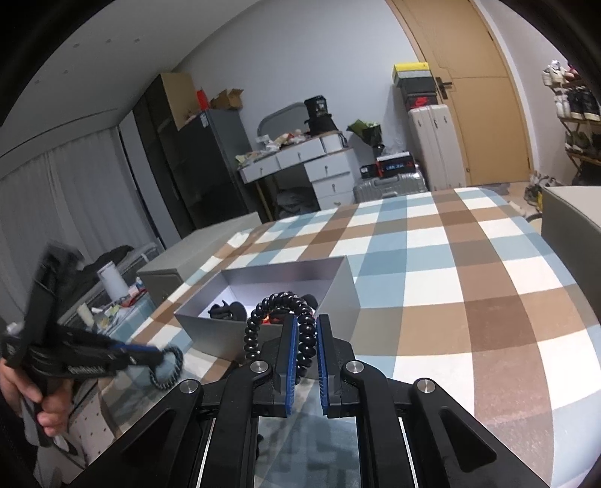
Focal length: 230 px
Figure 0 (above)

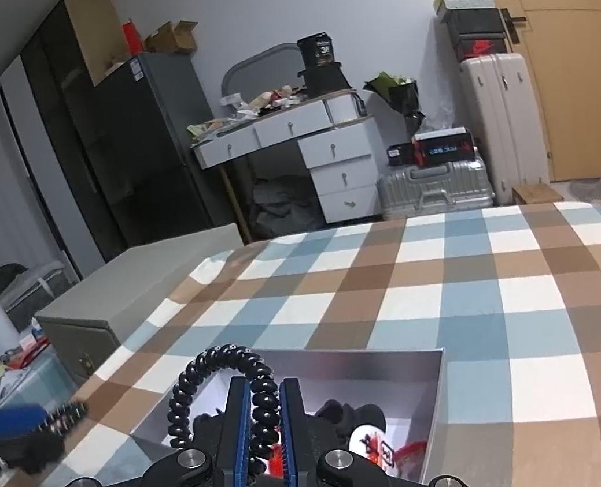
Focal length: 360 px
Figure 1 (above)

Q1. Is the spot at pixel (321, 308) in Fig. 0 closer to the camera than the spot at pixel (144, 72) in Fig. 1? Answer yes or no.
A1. Yes.

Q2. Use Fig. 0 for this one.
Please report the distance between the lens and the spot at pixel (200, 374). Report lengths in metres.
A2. 0.22 metres.

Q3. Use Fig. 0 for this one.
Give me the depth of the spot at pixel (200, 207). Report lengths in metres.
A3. 2.33 metres.

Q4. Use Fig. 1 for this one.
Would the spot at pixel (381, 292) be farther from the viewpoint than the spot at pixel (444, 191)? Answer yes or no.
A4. No.

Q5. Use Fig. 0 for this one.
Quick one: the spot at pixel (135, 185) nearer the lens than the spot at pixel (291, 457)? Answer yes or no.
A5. No.

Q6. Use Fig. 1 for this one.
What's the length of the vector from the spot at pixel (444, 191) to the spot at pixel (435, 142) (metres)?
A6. 0.20 metres.

